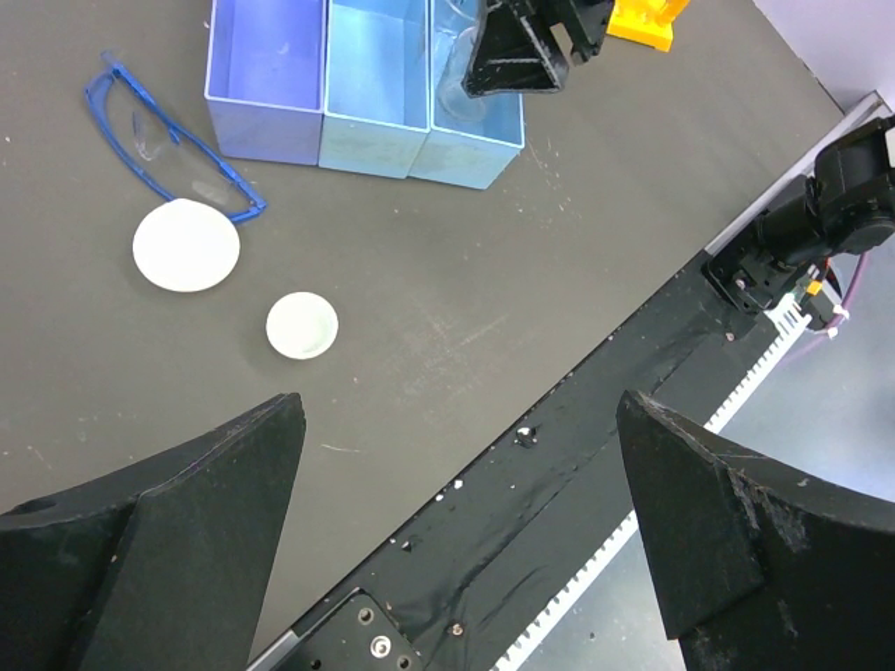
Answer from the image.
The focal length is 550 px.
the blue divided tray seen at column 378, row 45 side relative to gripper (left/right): left
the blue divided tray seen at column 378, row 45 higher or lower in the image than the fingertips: higher
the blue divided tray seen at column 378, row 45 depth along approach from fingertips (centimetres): 41.7
